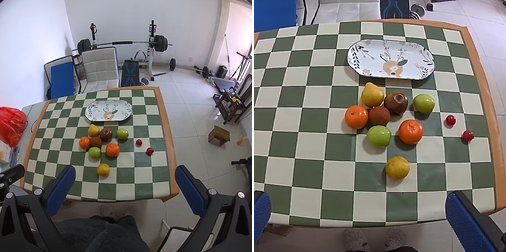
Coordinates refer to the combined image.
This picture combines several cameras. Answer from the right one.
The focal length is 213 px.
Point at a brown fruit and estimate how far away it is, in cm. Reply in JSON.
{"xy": [379, 115], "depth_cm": 52.8}
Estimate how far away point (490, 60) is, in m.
1.564
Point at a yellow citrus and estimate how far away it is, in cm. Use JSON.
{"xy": [397, 167], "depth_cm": 49.0}
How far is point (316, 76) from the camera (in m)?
0.628
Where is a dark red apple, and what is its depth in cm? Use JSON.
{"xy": [396, 102], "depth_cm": 53.4}
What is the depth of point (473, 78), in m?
0.624
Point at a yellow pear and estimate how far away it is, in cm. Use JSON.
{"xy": [372, 94], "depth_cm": 54.6}
